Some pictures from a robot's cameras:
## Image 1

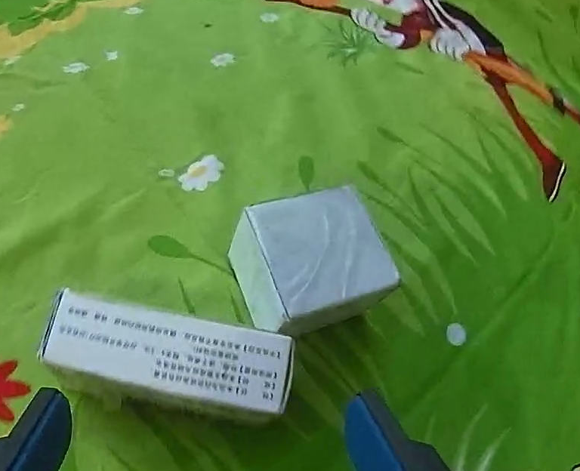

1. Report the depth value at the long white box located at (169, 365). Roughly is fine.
The camera is 0.12 metres from the long white box located at (169, 365).
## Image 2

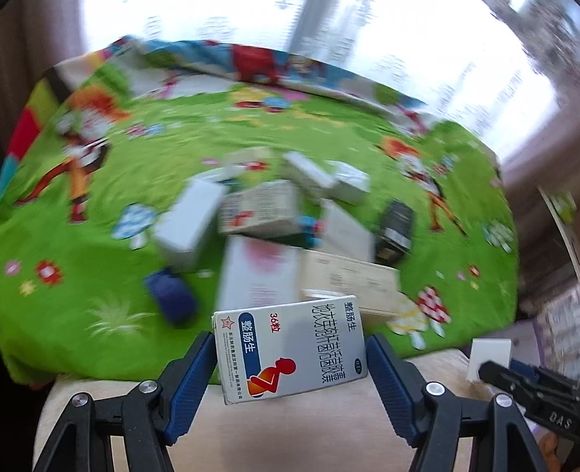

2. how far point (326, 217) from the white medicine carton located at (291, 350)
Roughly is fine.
Approximately 0.17 metres.
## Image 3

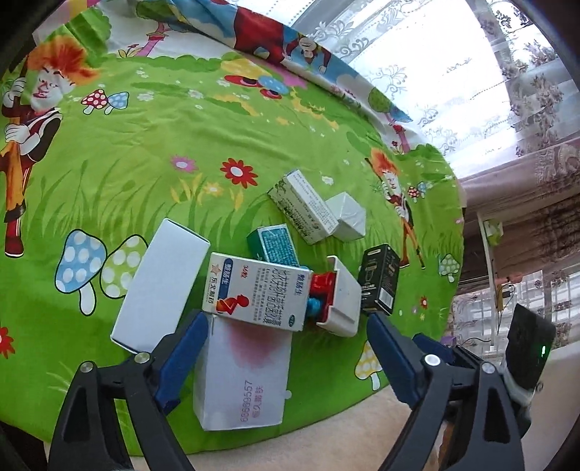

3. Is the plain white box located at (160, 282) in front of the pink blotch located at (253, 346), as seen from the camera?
yes
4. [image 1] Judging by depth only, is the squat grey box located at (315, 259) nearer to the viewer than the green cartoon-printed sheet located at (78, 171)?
yes
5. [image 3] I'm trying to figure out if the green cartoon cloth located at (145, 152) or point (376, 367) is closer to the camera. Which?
The green cartoon cloth located at (145, 152) is nearer.
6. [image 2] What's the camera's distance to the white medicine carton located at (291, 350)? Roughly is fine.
About 0.10 metres from the camera.
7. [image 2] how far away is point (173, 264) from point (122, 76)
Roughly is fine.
They're about 0.43 metres apart.
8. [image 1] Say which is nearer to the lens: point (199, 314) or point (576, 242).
Going with point (199, 314).
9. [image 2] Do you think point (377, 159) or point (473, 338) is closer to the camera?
Point (473, 338) is the nearer one.
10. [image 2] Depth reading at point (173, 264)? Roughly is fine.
It's roughly 0.23 metres from the lens.
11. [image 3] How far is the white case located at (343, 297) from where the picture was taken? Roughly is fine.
The white case located at (343, 297) sits about 0.19 metres away.
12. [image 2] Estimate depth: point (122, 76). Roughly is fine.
I'd estimate 0.36 metres.
